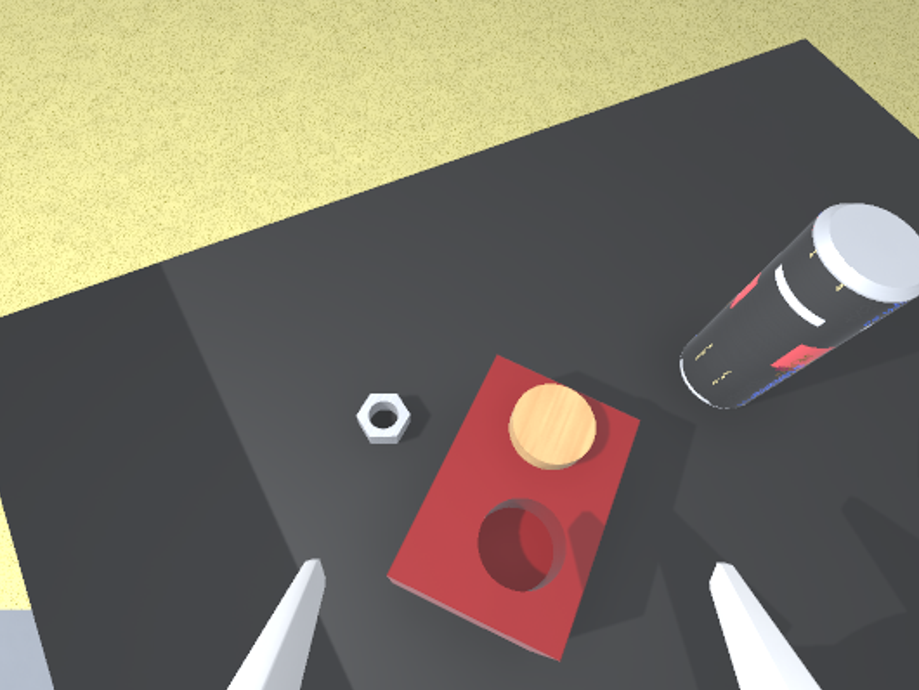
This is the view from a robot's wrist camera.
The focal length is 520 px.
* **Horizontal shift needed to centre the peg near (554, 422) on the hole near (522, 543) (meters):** 0.054 m
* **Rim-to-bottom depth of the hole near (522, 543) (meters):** 0.023 m
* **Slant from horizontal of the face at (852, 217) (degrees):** 0°
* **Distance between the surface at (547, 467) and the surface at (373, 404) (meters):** 0.111 m
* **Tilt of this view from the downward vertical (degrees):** 28°
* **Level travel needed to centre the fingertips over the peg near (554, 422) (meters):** 0.078 m
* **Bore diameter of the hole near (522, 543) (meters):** 0.039 m
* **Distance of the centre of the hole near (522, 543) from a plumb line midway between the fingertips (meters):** 0.028 m
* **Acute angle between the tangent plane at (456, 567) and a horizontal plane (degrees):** 0°
